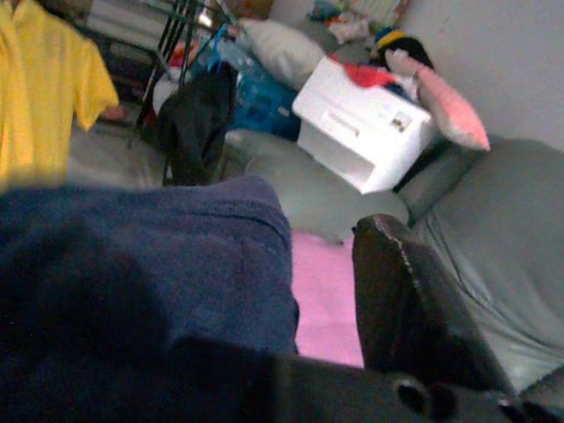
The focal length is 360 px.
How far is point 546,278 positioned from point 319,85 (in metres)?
0.686

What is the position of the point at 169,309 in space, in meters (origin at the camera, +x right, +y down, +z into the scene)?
(-0.022, 0.020, 0.069)

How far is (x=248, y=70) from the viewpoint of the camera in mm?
1082

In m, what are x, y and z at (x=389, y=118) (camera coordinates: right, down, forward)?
(0.269, -0.223, 0.888)

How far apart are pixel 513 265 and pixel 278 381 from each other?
80.0 centimetres

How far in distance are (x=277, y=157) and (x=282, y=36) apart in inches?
16.88

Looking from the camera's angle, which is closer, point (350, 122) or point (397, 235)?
point (397, 235)

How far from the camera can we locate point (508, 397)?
2.45 inches

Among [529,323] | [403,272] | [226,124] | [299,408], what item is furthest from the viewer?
[226,124]

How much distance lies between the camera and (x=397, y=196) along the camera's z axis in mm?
996

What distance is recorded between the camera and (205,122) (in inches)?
35.53

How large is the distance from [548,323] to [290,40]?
0.964 m

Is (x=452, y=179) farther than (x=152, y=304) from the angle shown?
Yes

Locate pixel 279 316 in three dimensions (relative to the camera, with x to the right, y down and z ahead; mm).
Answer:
(0, 23, 76)

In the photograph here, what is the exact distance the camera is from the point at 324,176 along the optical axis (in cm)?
94.1

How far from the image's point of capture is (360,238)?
100 millimetres

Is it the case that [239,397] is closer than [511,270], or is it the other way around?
[239,397]

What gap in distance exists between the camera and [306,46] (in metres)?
1.086

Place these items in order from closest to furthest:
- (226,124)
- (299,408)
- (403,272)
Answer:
1. (299,408)
2. (403,272)
3. (226,124)

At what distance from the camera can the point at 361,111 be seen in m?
0.919

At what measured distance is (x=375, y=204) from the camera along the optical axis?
959 millimetres

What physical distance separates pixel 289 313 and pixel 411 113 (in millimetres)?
888
